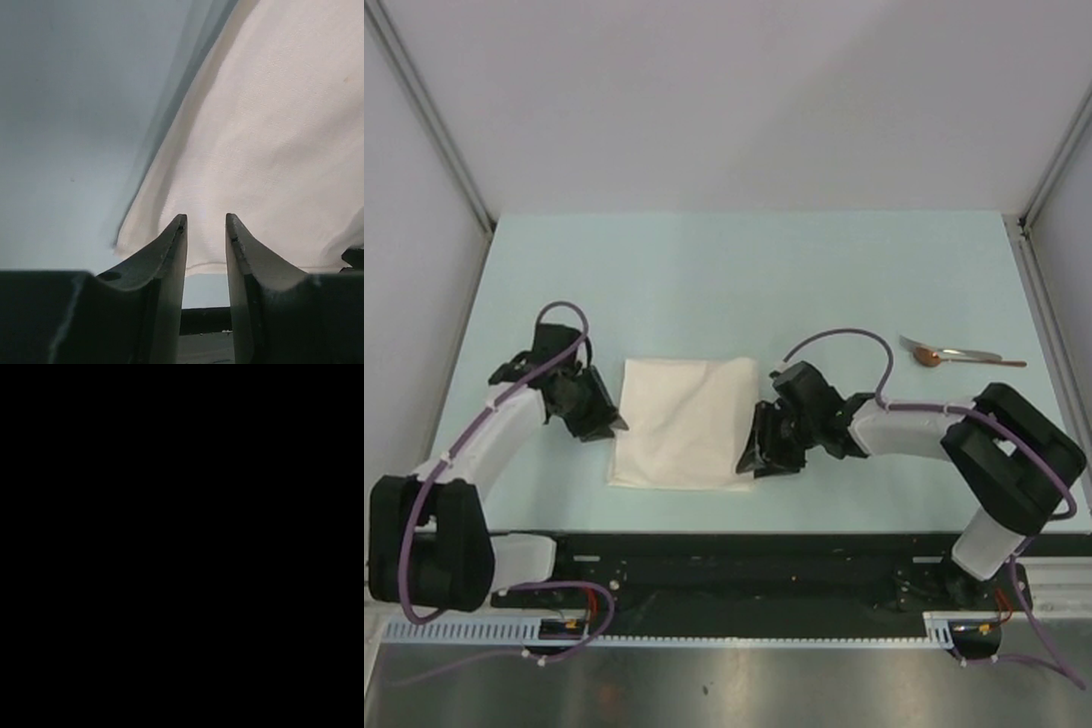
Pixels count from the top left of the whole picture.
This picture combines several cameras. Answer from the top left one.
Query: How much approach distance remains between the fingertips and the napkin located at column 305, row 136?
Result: 7.2 cm
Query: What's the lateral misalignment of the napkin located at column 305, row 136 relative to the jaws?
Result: Right 6.8 cm
